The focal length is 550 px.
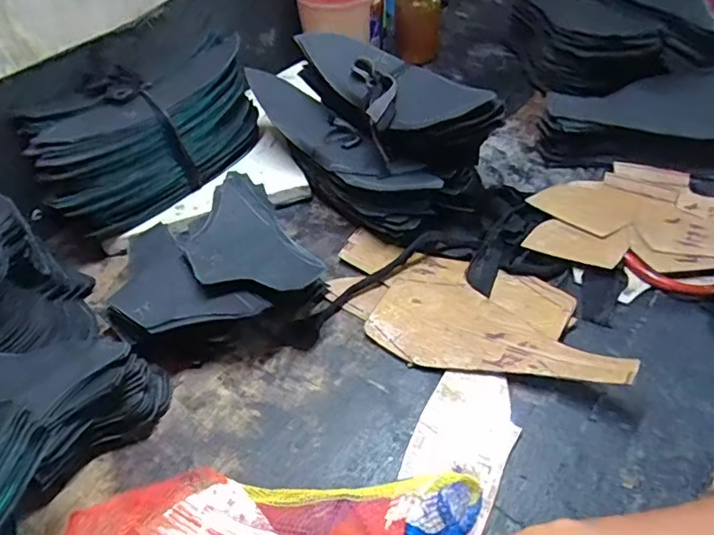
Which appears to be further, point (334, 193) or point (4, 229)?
point (334, 193)

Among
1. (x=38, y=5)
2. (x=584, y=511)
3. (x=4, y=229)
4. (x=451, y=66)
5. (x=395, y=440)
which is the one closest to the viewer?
(x=584, y=511)

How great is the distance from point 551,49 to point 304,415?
0.536m

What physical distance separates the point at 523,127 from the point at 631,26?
168mm

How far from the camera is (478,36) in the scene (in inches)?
32.99

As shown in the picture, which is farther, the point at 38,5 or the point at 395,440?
the point at 38,5

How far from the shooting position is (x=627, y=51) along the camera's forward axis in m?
0.647

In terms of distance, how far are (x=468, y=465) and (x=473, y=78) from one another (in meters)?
0.579

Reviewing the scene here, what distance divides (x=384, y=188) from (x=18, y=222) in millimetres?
322

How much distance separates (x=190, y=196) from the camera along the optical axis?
58.2 centimetres

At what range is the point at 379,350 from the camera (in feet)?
1.489

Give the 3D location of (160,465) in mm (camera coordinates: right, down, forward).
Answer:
(-145, 146, 396)

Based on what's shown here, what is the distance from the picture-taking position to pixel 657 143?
57.7cm

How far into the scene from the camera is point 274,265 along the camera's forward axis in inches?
17.45

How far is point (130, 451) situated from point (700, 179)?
0.591 metres

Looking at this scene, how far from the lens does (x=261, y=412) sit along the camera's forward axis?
0.421 metres

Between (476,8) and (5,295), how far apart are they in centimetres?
81.9

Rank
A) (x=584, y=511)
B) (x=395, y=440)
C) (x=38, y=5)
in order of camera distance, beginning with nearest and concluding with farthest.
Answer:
(x=584, y=511) < (x=395, y=440) < (x=38, y=5)

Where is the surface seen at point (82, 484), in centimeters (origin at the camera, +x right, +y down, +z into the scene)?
(-20.0, 15.8, 38.9)

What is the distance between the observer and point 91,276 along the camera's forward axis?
530mm

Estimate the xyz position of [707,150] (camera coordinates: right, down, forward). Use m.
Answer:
(0.352, -0.118, 0.569)

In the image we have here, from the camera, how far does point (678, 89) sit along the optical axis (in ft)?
2.011

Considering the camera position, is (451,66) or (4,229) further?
(451,66)
